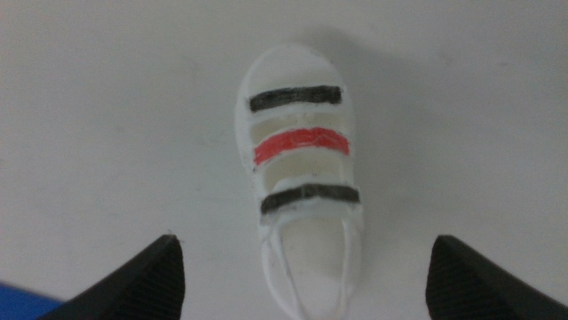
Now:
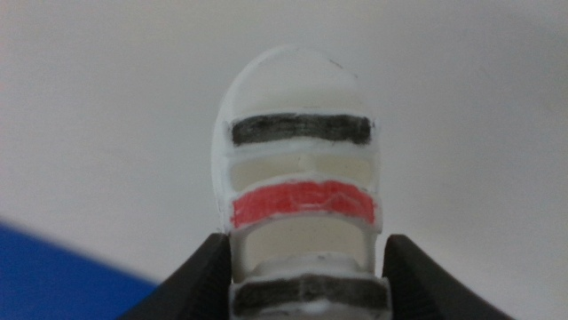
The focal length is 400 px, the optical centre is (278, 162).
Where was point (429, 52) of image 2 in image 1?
[303, 15]
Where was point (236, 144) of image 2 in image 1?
moved
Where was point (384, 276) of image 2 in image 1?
on the gripper
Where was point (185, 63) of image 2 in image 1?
[48, 52]
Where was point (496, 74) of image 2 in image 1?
[377, 29]
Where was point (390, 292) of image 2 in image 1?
on the gripper
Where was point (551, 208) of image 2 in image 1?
[452, 164]
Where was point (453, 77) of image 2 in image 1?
[332, 38]
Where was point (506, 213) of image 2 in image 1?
[403, 174]
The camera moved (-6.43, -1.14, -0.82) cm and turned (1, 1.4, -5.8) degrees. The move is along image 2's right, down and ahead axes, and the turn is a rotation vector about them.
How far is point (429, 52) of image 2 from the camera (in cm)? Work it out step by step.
Same point in image 1: (303, 15)
Lens distortion: small
Corrected for the turn = (303, 15) rotated by (-1, -1.4, 5.8) degrees = (307, 26)
Parallax in x = 307 - 429 = -122 px
Pixels from centre = 307 - 278 = 29 px
Depth = (focal length * move right - pixels from centre * move ahead) / parallax = (400 * (-6.43) - 29 * (-0.82)) / (-122) = (-2572 - (-23.78)) / (-122) = -2548.22 / (-122) = 20.9 cm
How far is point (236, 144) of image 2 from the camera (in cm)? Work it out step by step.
Same point in image 1: it moved, so can't triangulate
Depth: about 10.9 cm
